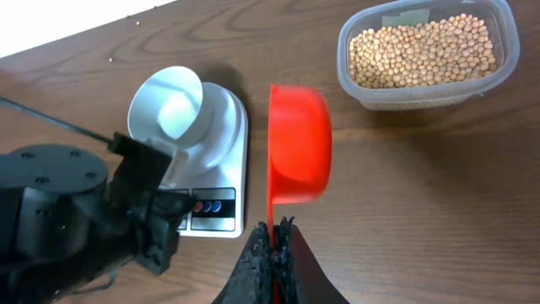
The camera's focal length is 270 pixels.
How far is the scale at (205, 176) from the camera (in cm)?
36.2
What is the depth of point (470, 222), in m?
0.274
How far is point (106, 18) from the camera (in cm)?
61.4
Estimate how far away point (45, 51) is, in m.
0.688
